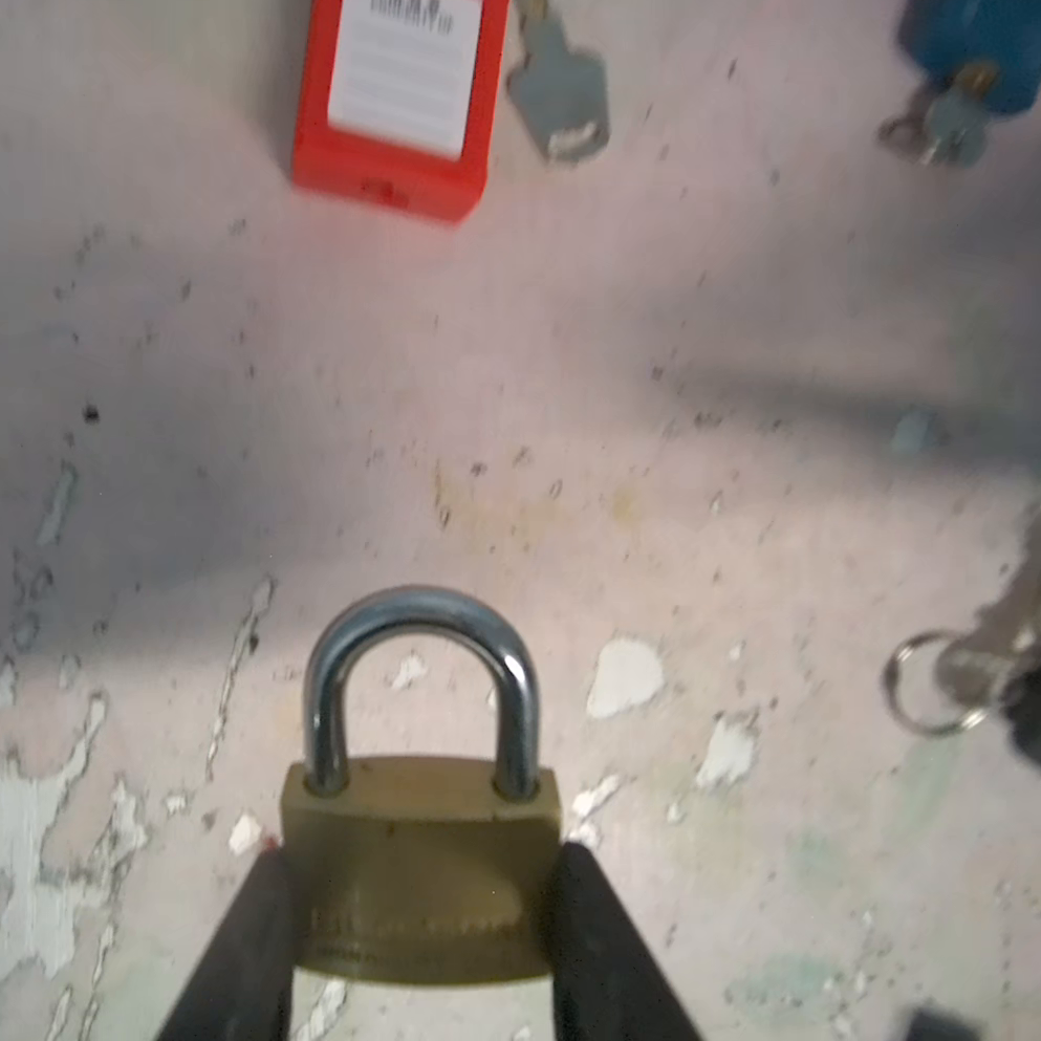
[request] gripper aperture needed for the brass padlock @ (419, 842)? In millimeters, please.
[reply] 36 mm.
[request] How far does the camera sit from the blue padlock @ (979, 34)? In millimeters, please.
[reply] 174 mm.
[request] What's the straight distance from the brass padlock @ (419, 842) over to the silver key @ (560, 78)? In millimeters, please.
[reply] 154 mm.
